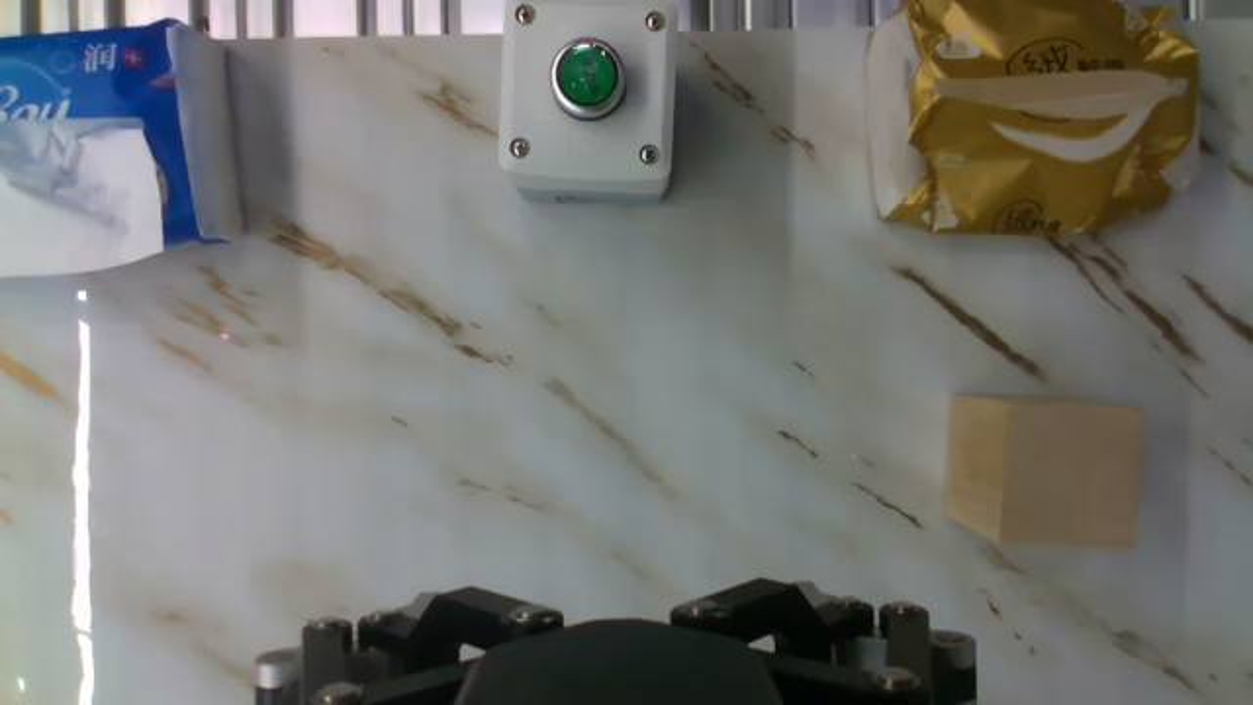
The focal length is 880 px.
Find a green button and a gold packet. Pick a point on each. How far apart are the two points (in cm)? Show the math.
Green button: pixel (584, 69), depth ~ 33.9 cm
Gold packet: pixel (1032, 136), depth ~ 37.2 cm
Gap in the image plane ~ 18.7 cm
Depth gap = 37.2 - 33.9 = 3.3 cm
Total distance = sqrt(gap in the image plane**2 + depth gap**2) = sqrt(18.7**2 + 3.3**2) = 19.0 cm
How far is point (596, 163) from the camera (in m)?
0.352
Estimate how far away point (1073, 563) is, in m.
0.427
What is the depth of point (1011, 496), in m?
0.367
